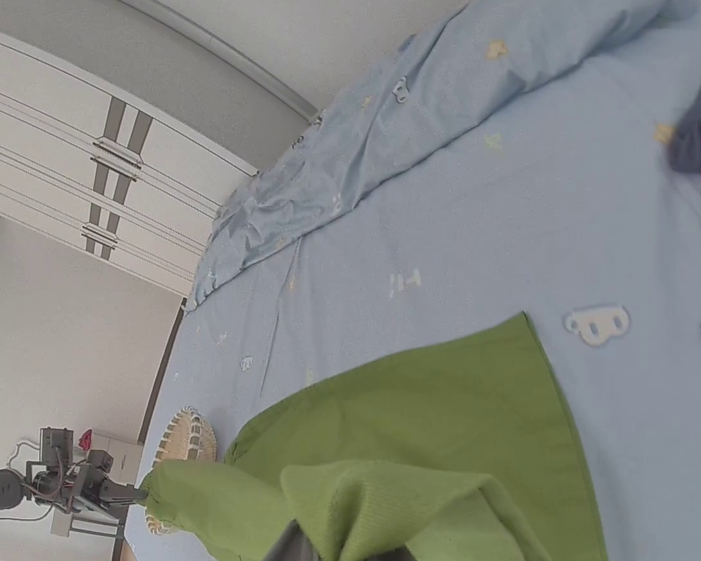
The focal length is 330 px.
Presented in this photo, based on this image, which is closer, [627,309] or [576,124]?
[627,309]

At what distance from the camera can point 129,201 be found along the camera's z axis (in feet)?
5.064

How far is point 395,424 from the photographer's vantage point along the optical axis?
30.1 cm

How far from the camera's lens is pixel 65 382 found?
7.614ft

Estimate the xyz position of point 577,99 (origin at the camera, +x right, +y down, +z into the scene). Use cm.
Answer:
(27.2, -22.9, 34.5)

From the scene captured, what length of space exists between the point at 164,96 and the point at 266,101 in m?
0.498

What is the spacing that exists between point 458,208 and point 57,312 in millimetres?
3446

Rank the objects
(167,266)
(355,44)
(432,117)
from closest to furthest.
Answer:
(432,117) → (355,44) → (167,266)

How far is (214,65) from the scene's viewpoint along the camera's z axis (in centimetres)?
134.1

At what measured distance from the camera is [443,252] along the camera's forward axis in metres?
0.396

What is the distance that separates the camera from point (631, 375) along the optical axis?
0.192m

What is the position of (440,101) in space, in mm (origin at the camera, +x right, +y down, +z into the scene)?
(137, -274, 484)

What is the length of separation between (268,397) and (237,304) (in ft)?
1.298

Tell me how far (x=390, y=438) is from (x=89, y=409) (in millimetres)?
3413

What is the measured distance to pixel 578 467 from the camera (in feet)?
0.601

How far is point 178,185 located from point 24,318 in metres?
2.370

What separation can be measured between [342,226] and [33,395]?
3.382m

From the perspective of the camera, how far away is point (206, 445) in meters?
0.537

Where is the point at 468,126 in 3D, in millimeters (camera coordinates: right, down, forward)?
(173, -230, 469)

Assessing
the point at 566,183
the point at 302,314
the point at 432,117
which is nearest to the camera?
the point at 566,183

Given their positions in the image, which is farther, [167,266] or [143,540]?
[167,266]

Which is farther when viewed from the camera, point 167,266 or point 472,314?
point 167,266

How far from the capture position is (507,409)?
9.47 inches
